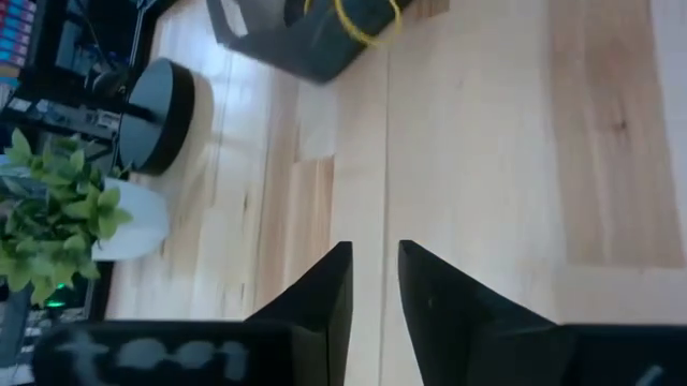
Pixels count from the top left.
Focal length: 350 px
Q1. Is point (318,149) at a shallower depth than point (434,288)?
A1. no

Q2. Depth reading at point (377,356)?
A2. 20.1cm

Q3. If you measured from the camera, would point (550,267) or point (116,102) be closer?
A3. point (550,267)

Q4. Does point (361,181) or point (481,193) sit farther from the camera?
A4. point (361,181)

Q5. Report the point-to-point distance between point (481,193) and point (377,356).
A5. 11.0cm

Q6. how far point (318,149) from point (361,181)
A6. 5.2cm

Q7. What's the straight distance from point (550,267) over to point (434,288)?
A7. 10.9cm

